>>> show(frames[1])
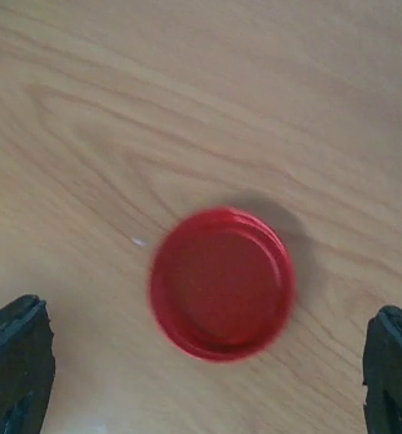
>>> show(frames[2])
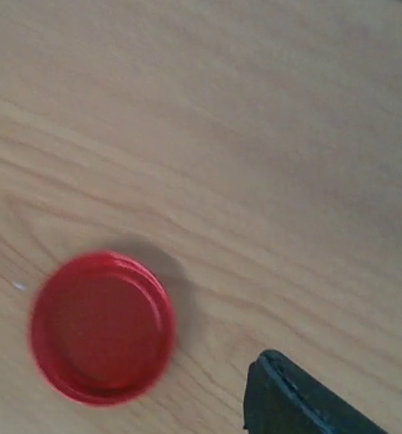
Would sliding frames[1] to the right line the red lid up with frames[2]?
no
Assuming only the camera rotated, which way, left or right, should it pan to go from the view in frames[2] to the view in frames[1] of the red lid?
left
